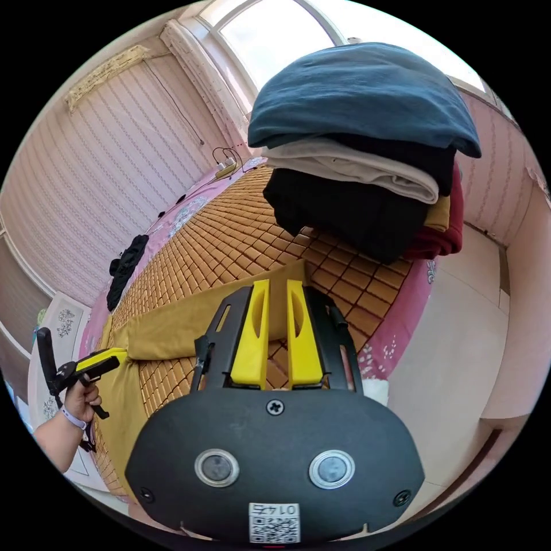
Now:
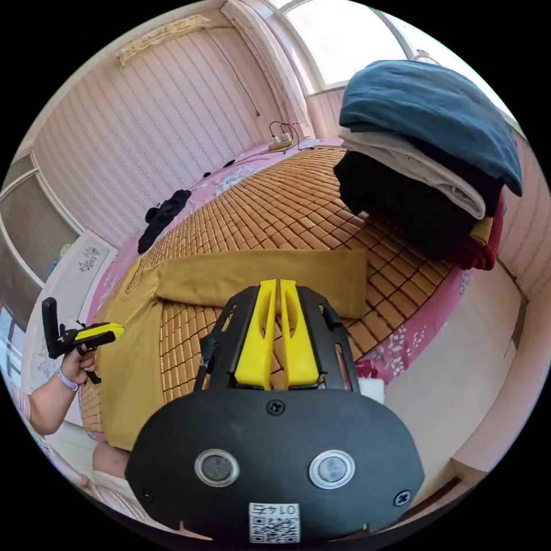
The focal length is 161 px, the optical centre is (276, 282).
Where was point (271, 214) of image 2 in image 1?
[219, 250]
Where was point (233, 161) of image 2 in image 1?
[185, 196]
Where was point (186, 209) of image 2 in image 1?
[145, 256]
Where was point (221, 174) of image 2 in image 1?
[174, 212]
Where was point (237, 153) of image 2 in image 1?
[188, 186]
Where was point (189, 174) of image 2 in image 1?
[145, 217]
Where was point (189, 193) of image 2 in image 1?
[146, 237]
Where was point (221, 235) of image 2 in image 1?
[177, 282]
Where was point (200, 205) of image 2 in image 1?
[156, 250]
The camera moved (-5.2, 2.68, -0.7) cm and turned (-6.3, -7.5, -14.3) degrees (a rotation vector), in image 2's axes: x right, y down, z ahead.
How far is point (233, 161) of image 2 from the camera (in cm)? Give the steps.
Match in image 1: (185, 196)
Lens distortion: too large to triangulate
Depth ≈ 110.6 cm
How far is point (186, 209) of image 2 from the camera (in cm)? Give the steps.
Match in image 1: (145, 256)
Lens distortion: too large to triangulate
Depth ≈ 84.4 cm
